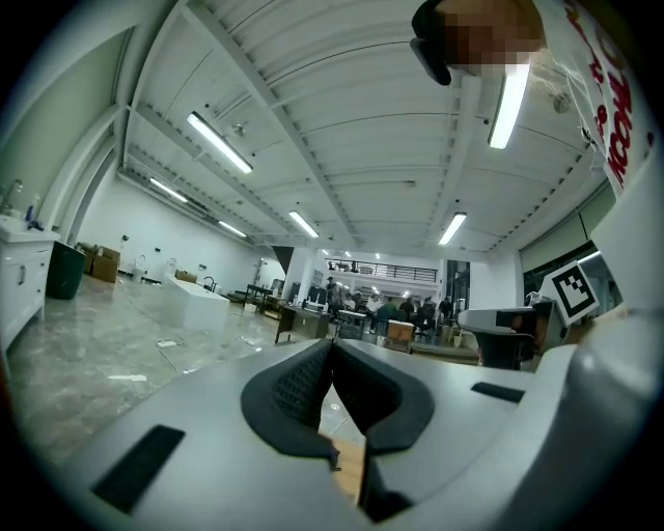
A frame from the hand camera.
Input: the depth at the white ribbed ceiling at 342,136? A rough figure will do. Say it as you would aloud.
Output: Five feet
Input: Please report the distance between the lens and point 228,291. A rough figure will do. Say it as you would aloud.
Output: Fifteen feet
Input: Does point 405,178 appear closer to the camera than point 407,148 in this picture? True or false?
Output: False
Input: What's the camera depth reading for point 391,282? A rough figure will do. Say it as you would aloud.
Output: Sixteen feet
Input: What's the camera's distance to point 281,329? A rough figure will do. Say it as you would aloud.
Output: Nine feet
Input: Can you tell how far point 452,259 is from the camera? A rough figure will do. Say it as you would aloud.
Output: Twelve feet
